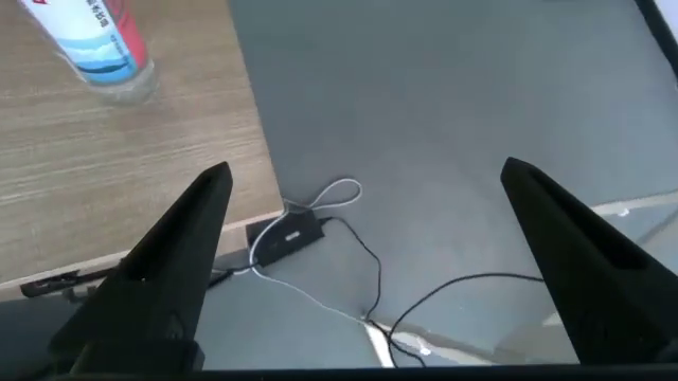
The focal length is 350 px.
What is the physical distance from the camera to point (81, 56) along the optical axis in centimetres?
25.6

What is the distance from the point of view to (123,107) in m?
0.312

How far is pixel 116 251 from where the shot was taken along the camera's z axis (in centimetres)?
27.9

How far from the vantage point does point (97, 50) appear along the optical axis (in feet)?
0.839

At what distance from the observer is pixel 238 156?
33.4cm

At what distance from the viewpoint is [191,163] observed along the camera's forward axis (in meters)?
0.319

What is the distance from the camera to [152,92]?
1.051ft

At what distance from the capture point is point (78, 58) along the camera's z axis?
0.848 feet
